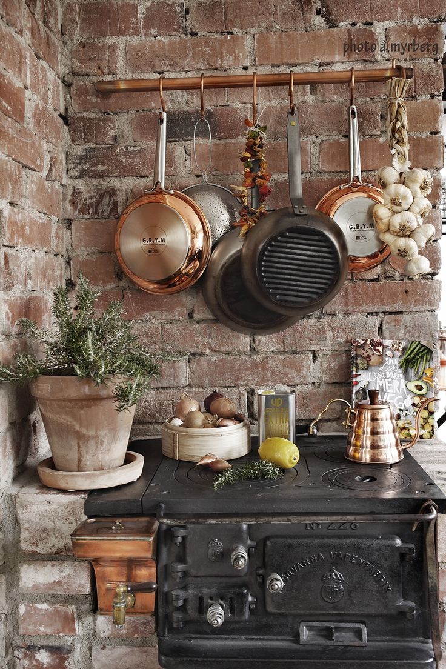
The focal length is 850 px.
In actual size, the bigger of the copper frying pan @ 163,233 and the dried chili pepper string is the copper frying pan.
